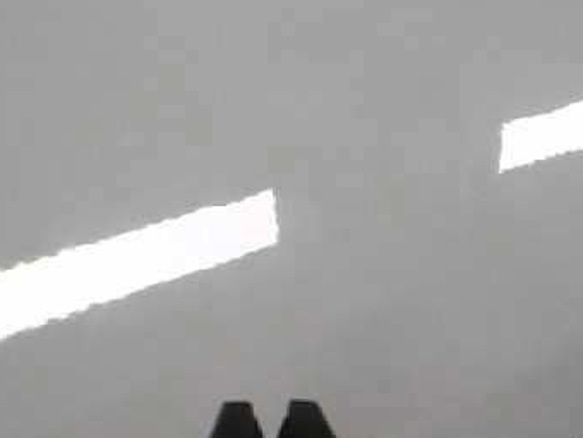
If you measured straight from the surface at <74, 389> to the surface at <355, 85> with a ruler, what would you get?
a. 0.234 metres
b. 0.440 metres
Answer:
a
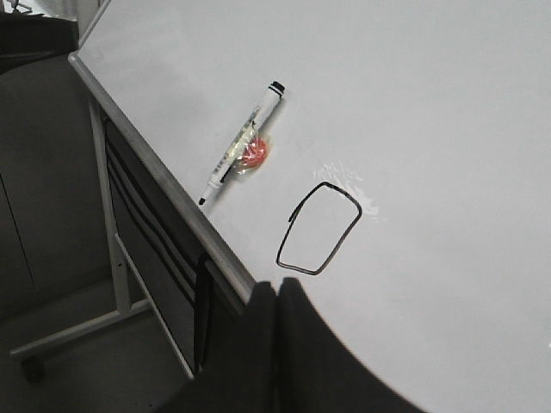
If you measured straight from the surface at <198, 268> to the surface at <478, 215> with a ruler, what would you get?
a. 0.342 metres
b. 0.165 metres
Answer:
a
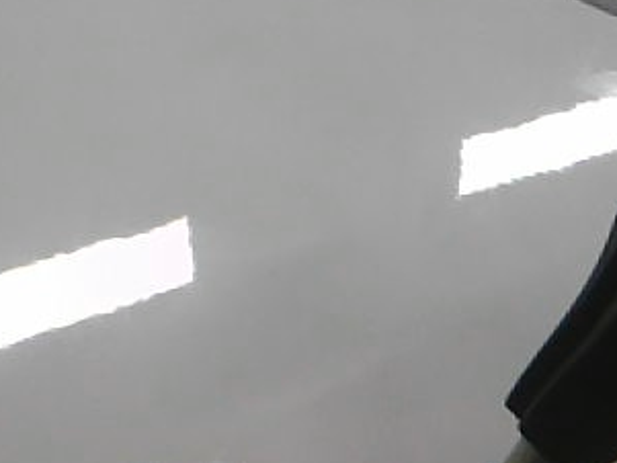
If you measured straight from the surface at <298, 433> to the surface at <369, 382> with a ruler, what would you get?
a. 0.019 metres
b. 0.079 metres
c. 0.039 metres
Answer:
c
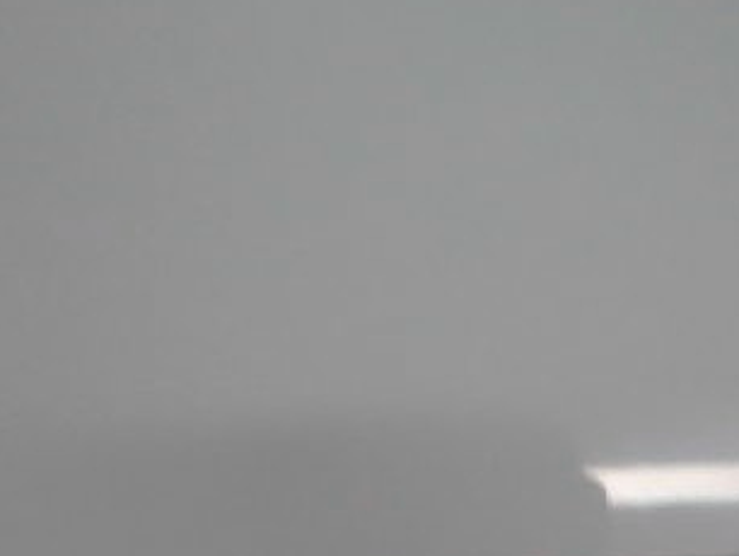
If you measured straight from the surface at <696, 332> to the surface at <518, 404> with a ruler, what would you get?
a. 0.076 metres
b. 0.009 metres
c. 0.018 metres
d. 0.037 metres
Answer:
d
